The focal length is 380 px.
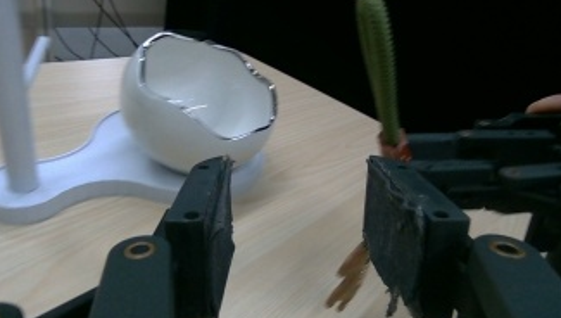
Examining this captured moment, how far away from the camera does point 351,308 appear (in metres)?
0.269

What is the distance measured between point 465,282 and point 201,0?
153.2 centimetres

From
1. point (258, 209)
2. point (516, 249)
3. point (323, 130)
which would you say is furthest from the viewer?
point (323, 130)

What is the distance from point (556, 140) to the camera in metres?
0.201

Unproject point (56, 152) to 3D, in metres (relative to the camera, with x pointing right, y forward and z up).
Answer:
(-0.204, 0.332, 0.006)

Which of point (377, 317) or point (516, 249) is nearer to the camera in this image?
point (516, 249)

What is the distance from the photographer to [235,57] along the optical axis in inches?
14.39

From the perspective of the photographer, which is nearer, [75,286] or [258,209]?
[75,286]

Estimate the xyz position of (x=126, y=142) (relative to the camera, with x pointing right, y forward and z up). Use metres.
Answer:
(-0.145, 0.347, 0.015)

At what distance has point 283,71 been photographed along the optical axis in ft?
4.346

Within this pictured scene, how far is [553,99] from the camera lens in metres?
0.220

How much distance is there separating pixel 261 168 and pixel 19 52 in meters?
0.235

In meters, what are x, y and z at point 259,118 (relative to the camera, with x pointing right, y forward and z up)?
(-0.020, 0.359, 0.039)

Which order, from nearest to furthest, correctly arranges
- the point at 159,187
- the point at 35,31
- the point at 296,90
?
the point at 159,187 → the point at 296,90 → the point at 35,31

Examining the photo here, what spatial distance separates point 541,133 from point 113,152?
1.033 feet

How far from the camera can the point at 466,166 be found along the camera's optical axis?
0.564 ft

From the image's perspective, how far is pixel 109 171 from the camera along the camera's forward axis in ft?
1.004

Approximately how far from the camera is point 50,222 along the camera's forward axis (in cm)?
26.5

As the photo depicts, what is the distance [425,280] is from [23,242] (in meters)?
0.265

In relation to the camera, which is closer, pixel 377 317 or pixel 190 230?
pixel 190 230

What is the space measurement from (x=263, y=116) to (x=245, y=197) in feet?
0.255

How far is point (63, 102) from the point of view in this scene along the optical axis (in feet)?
1.349

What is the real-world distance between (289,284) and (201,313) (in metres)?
0.206
